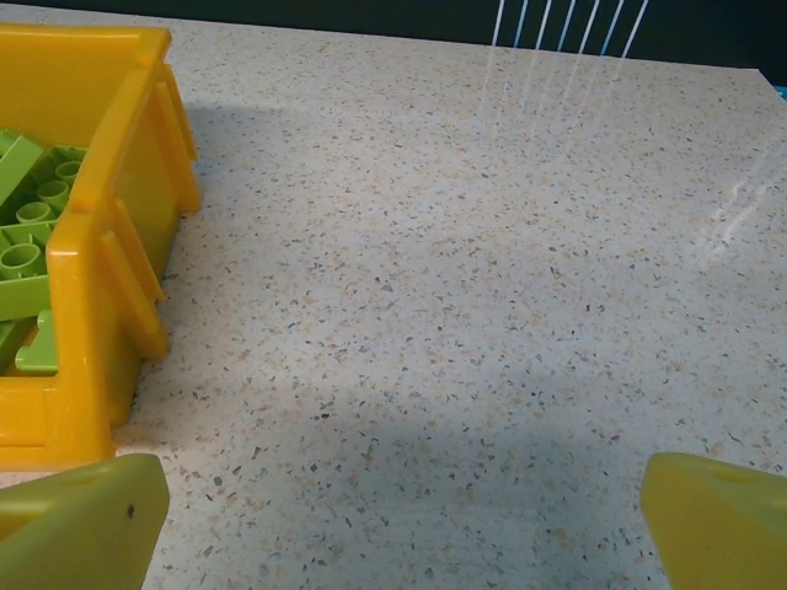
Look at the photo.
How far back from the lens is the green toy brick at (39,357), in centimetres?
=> 15.6 centimetres.
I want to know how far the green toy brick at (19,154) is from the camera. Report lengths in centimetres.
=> 20.2 centimetres.
